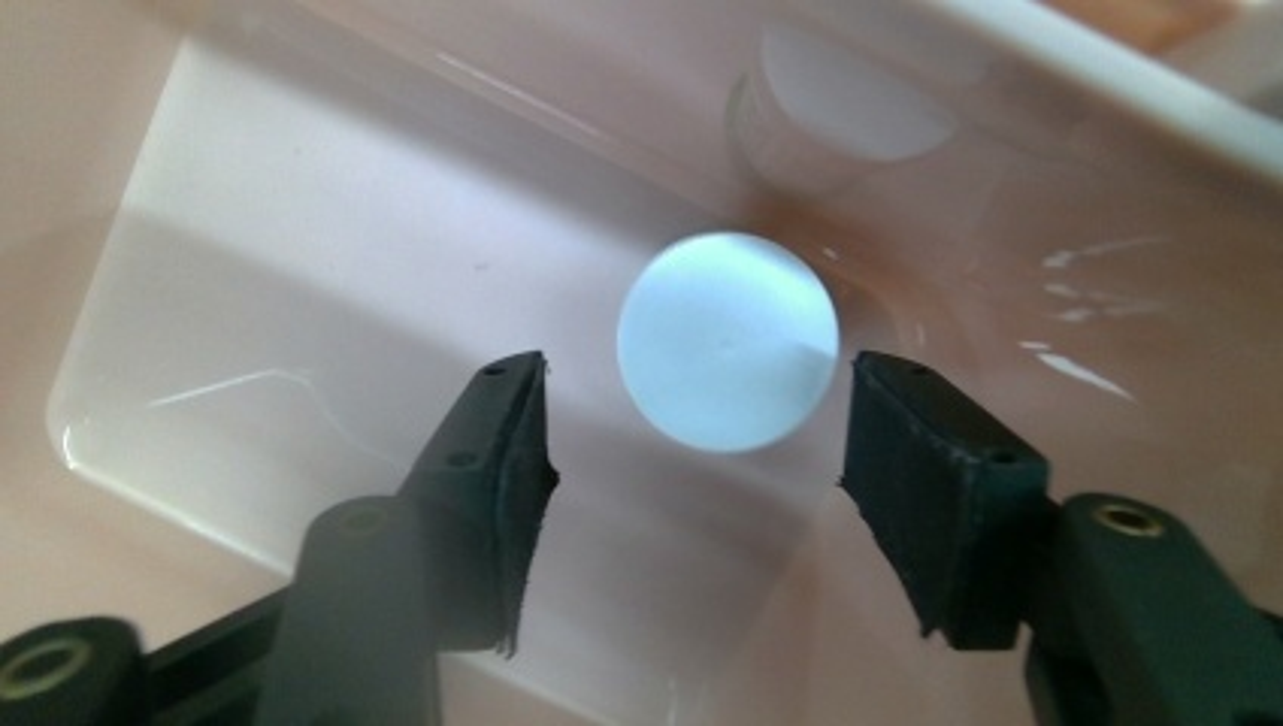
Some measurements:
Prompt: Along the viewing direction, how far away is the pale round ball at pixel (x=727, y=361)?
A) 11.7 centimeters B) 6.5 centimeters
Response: A) 11.7 centimeters

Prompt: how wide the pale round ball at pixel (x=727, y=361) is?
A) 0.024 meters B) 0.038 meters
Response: B) 0.038 meters

